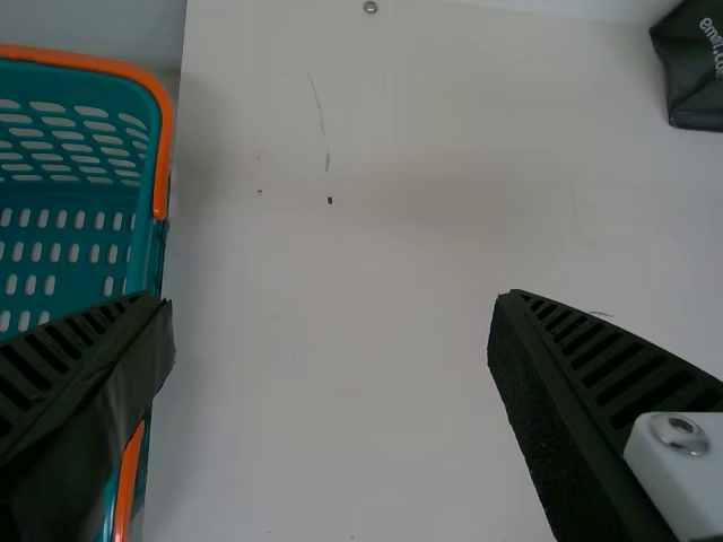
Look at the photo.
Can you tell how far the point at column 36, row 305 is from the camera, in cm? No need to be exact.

It's about 44 centimetres away.

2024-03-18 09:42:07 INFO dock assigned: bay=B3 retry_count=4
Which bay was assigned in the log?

The assigned bay was B3.

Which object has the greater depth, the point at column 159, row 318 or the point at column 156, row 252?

It would be the point at column 156, row 252.

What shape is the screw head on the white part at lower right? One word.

Round

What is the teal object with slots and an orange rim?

A plastic basket

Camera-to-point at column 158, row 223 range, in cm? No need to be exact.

About 30 centimetres from the camera.

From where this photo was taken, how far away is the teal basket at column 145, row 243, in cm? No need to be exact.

Looks like 28 centimetres.

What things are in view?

A teal basket with an orange rim, a white surface, two black gripper fingers, silver screws and a dark item with white lettering are in view.

